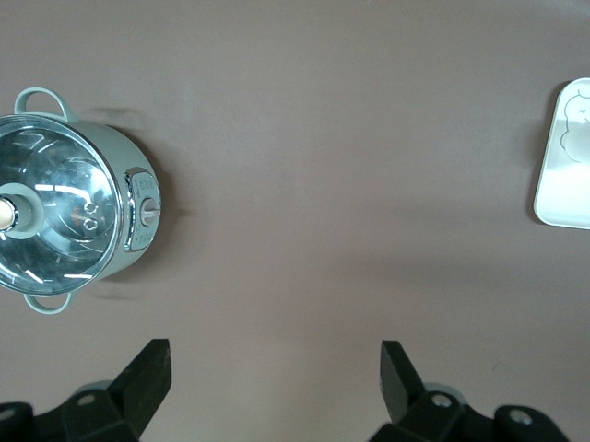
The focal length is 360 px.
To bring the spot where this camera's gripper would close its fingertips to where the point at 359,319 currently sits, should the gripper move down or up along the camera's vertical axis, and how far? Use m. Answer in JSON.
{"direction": "down", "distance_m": 0.097}

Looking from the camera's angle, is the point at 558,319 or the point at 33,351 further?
the point at 33,351

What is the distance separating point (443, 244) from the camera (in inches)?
22.78

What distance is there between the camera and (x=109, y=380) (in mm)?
648

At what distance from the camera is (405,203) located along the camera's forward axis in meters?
0.572

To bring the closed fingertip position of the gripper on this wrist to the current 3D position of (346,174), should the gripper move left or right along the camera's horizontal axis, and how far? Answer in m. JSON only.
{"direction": "right", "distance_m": 0.087}

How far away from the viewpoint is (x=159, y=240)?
23.75 inches

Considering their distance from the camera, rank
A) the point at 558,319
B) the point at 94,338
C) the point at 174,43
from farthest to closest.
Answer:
1. the point at 94,338
2. the point at 558,319
3. the point at 174,43

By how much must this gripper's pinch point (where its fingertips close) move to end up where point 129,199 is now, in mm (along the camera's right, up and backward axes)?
(-214, 97, -311)

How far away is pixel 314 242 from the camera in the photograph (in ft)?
1.933

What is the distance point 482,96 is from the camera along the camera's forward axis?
21.27 inches

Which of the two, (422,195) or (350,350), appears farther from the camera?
(350,350)

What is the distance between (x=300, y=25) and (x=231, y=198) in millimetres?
286

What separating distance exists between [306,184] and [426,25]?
0.976 feet

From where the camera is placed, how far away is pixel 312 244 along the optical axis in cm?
59.0

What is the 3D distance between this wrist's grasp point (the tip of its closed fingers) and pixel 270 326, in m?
0.467

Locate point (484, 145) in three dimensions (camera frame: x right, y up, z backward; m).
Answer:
(0.290, 0.123, -0.551)

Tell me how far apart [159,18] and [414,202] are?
1.606ft

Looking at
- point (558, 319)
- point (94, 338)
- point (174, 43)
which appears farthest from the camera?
point (94, 338)

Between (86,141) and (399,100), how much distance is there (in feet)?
1.458

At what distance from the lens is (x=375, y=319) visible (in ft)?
1.982

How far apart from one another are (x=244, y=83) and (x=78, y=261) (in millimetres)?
373

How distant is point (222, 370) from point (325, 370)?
183 millimetres

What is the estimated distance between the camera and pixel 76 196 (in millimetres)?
535

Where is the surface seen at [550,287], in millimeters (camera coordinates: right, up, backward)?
(414, -103, -580)

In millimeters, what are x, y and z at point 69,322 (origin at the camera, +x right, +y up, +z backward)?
(-410, -176, -636)
